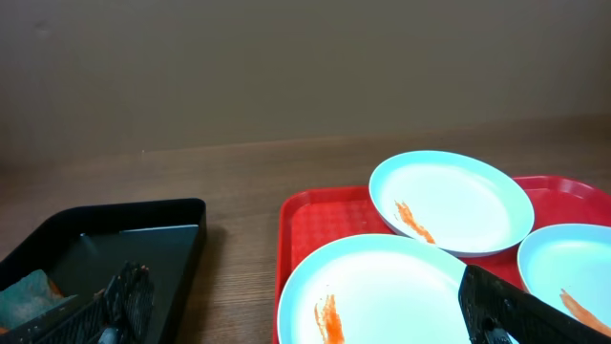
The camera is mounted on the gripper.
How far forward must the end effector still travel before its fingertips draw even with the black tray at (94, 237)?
Approx. 237 millimetres.

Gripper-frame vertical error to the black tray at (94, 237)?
Down by 168 millimetres.

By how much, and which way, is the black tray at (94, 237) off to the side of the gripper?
Left by 264 millimetres.

